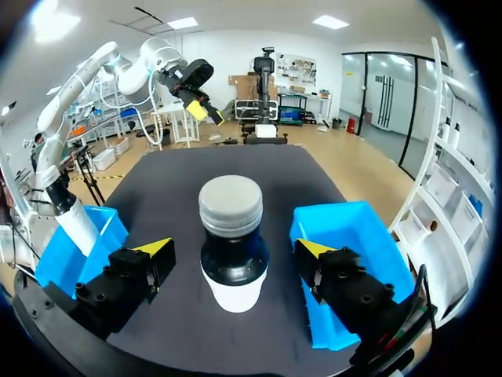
How wide is the cap @ <230, 199>, so I know how far to open the claw?
3.7 centimetres
